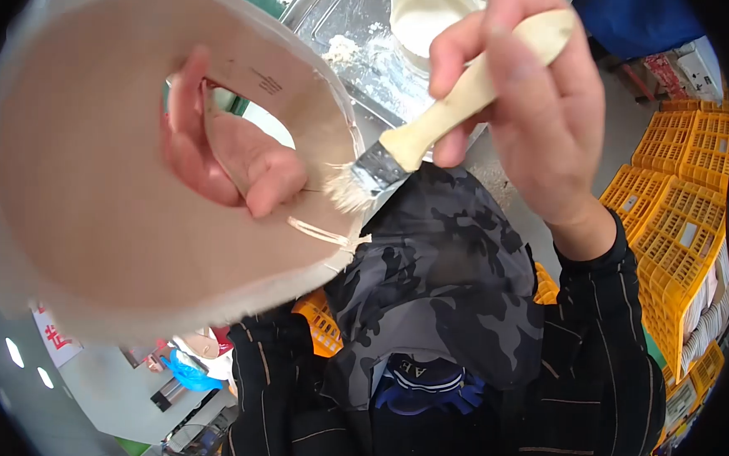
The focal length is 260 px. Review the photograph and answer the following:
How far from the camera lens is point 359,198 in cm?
13.6

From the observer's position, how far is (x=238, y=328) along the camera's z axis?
0.266 m

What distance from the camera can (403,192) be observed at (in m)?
0.438

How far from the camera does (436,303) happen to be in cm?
25.1

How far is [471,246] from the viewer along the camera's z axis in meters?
0.372

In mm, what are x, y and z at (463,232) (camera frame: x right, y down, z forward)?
(155, 7, 383)

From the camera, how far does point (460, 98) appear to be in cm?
8.6

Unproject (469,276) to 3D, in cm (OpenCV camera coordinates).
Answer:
(15.8, 7.3, 36.1)

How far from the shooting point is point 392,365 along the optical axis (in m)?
0.228

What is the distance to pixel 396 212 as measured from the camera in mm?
449

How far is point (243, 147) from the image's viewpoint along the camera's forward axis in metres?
0.155

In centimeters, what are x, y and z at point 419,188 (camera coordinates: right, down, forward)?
(9.3, -6.6, 42.5)
